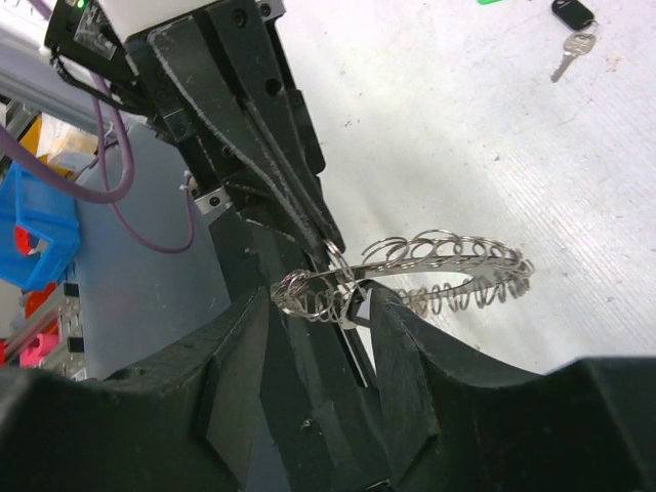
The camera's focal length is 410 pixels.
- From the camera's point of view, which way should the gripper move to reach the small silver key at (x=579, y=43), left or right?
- Right
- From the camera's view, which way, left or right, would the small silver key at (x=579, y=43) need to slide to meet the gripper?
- Left
